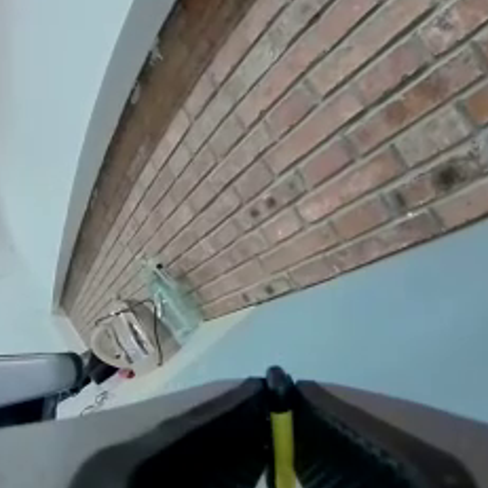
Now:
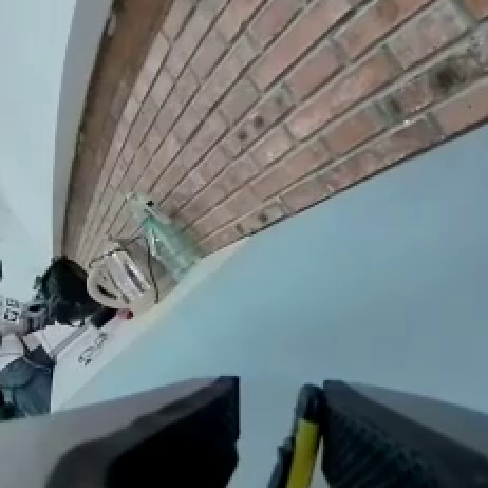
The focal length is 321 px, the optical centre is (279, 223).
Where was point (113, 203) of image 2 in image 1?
[120, 259]
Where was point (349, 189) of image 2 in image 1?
[354, 270]
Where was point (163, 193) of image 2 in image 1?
[172, 256]
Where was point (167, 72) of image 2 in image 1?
[186, 147]
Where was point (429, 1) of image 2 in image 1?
[435, 106]
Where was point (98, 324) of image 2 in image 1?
[98, 381]
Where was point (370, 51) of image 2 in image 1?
[379, 149]
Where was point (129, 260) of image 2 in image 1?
[135, 321]
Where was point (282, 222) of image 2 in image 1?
[288, 295]
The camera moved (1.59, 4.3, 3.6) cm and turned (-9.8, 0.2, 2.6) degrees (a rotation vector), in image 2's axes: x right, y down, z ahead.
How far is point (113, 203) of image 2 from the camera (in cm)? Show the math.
Match in image 1: (120, 259)
Lens distortion: too large to triangulate
Depth ≈ 129.3 cm
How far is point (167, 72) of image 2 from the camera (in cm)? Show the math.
Match in image 1: (186, 147)
Lens distortion: too large to triangulate
Depth ≈ 68.4 cm
